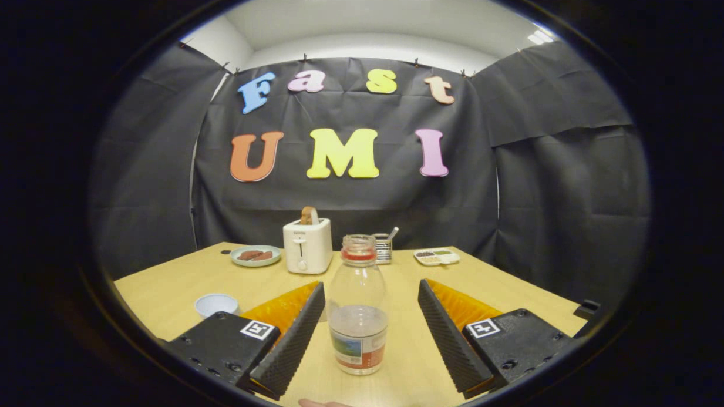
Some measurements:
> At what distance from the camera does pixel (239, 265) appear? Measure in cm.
Approximately 50.9 centimetres.
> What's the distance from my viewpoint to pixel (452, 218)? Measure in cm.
Depth: 90.5 centimetres.
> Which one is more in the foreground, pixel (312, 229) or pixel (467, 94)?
That would be pixel (312, 229).
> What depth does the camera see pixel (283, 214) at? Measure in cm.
It's roughly 85.6 centimetres from the lens.
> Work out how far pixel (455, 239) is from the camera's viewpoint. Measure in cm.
Maybe 90.2 centimetres.
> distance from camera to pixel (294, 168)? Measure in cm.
Around 87.9 centimetres.
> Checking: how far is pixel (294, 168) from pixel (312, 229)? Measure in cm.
I get 50.5 centimetres.
